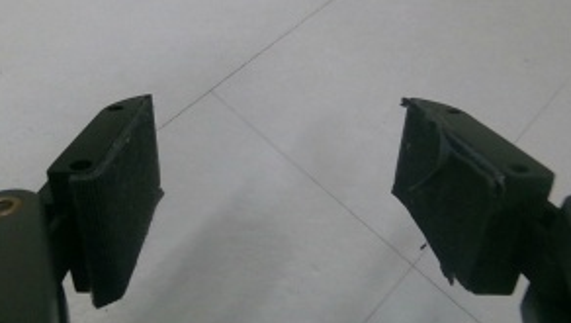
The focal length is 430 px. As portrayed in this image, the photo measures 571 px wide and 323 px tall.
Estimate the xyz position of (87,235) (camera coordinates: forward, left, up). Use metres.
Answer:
(0.077, 0.038, -0.014)

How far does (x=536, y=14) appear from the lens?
0.185 metres

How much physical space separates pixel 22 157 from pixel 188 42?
0.077 meters

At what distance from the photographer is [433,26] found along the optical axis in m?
0.180

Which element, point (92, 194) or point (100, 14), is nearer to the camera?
point (92, 194)

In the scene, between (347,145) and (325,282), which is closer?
(325,282)

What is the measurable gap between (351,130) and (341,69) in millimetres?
28

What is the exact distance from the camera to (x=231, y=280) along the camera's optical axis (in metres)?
0.127

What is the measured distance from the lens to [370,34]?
177mm

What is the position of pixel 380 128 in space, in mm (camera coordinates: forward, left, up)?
(156, -34, 12)

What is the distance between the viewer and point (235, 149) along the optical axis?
149mm

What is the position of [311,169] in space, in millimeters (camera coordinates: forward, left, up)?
(147, -9, -3)

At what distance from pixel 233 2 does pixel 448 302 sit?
0.465 feet

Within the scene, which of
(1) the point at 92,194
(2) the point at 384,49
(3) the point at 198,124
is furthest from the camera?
(2) the point at 384,49

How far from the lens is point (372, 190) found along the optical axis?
0.476ft

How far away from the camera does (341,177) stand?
0.481 ft

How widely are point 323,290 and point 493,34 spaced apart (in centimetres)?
12.6

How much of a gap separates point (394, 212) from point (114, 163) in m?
0.094

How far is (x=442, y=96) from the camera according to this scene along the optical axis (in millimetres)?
162

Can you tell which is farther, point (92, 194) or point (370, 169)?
point (370, 169)

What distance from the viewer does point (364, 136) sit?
0.155 m

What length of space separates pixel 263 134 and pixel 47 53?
9.4cm

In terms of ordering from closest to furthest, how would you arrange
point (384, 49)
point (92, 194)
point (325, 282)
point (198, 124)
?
point (92, 194), point (325, 282), point (198, 124), point (384, 49)
